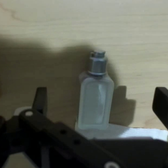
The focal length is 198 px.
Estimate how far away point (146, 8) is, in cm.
17.9
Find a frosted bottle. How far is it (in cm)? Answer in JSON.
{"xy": [94, 104], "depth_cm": 18.5}
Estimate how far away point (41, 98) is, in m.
0.134
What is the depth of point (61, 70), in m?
0.197
